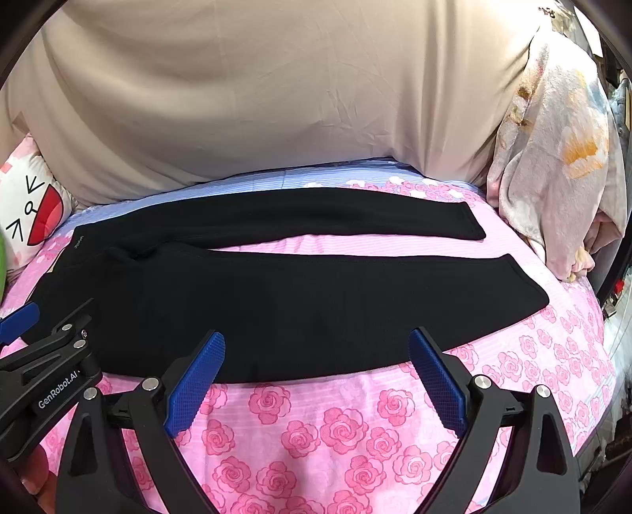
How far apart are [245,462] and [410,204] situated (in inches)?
17.39

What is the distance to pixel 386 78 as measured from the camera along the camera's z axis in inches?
13.78

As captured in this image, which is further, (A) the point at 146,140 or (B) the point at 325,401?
(A) the point at 146,140

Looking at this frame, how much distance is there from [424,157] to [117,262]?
2.090 ft

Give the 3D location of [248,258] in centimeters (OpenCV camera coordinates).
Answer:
(-8.7, -1.0, 30.2)

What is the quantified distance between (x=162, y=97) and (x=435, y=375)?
512mm

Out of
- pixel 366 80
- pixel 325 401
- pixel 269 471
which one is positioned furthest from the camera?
pixel 366 80

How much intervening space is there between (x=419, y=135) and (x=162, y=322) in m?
0.570

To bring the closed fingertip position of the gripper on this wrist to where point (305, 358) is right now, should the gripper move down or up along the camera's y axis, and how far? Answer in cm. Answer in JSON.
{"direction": "down", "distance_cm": 4.5}

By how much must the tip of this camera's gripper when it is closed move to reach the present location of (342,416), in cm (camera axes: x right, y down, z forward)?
(1.9, 8.3, 3.8)

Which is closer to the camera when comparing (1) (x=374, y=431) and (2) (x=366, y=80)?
(1) (x=374, y=431)

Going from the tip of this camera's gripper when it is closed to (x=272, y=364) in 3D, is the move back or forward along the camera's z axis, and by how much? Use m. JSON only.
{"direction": "forward", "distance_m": 0.070}

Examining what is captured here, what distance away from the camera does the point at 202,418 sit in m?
0.158

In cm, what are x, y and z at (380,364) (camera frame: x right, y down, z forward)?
(5.6, 8.8, 20.0)

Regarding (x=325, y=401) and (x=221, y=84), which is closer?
(x=325, y=401)

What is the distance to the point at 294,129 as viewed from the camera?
1.328 ft

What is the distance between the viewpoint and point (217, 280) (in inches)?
10.64

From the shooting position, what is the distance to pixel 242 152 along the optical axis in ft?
1.409

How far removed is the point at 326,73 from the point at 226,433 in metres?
0.504

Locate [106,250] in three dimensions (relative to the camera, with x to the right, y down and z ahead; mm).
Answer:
(-333, -25, 280)

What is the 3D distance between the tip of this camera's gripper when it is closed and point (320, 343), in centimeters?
9.4

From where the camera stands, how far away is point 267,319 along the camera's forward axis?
9.24 inches

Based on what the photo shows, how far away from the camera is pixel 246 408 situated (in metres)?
0.170

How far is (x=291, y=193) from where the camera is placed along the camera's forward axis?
41.5 centimetres

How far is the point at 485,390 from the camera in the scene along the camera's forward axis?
60 mm

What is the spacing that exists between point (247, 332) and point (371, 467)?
0.540 feet

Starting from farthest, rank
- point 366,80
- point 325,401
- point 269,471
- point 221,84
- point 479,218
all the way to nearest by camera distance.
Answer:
point 479,218
point 366,80
point 221,84
point 325,401
point 269,471
